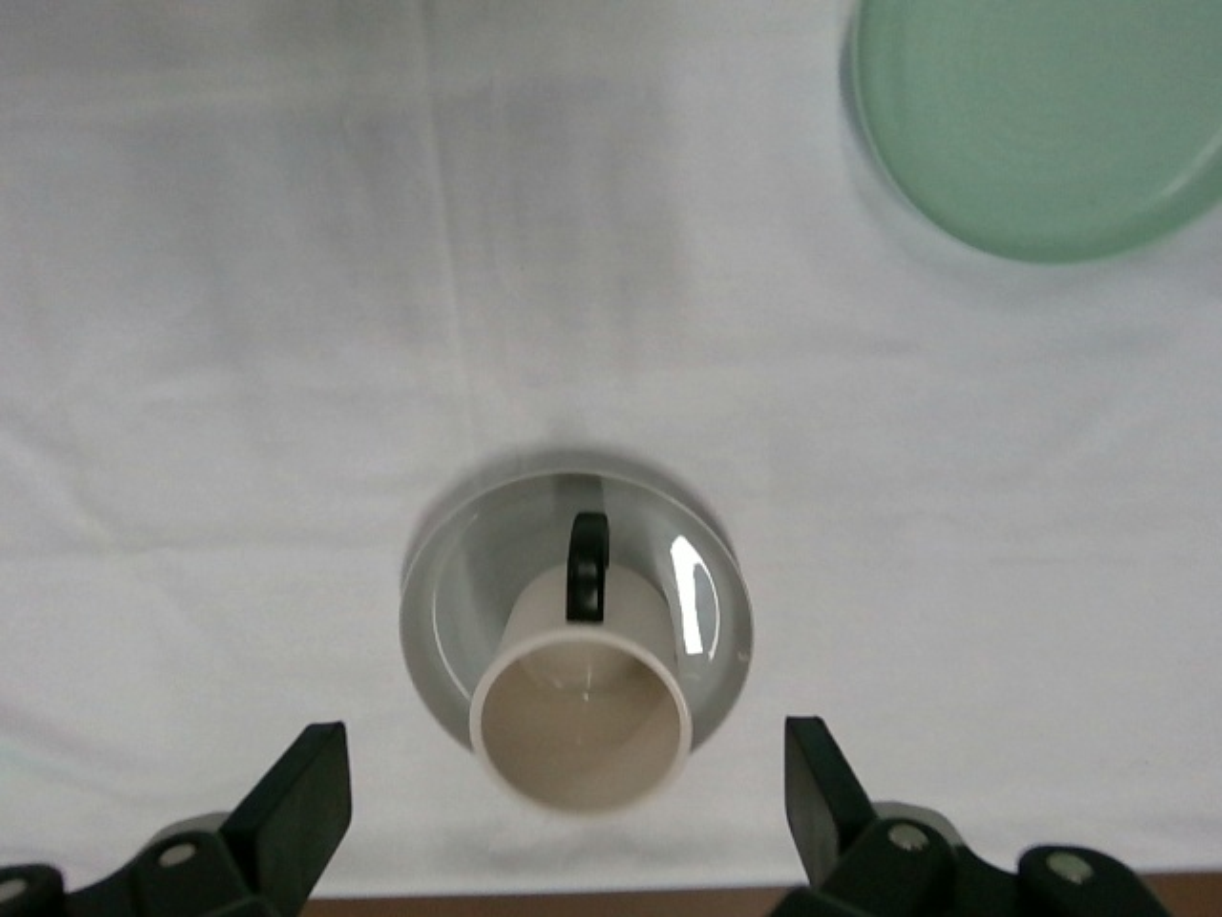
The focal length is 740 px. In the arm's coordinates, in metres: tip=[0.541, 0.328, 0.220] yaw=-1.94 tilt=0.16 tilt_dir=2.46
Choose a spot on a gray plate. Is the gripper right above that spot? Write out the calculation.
Gray plate: at (713, 595)
Spot straight below the gripper: (609, 471)
Gap right in the picture ≈ 0.053 m
Gap up in the picture ≈ -0.067 m
Picture right, in the arm's axes = (cos(yaw), sin(yaw)) = (cos(-1.94), sin(-1.94)) = (-0.361, -0.933)
Picture up, in the arm's axes = (-sin(yaw), cos(yaw)) = (0.933, -0.361)
Move = gap right × picture right + gap up × picture up = 0.053 × (-0.361, -0.933) + (-0.067) × (0.933, -0.361) = (-0.082, -0.025) m
Goal = tip + move = (0.541, 0.328) + (-0.082, -0.025) = (0.459, 0.303) m
Distance to move = √((-0.082)² + (-0.025)²) = 0.086 m
Lined up (within 0.02 m)? 0.086 ≥ 0.02, so no
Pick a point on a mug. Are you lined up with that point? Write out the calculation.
Mug: at (577, 723)
Spot straight below the gripper: (609, 471)
Gap right in the picture ≈ -0.017 m
Gap up in the picture ≈ -0.126 m
Picture right, in the arm's axes = (cos(yaw), sin(yaw)) = (cos(-1.94), sin(-1.94)) = (-0.361, -0.933)
Picture up, in the arm's axes = (-sin(yaw), cos(yaw)) = (0.933, -0.361)
Move = gap right × picture right + gap up × picture up = -0.017 × (-0.361, -0.933) + (-0.126) × (0.933, -0.361) = (-0.111, 0.061) m
Goal = tip + move = (0.541, 0.328) + (-0.111, 0.061) = (0.430, 0.389) m
Distance to move = √((-0.111)² + 0.061²) = 0.127 m
Lined up (within 0.02 m)? 0.127 ≥ 0.02, so no
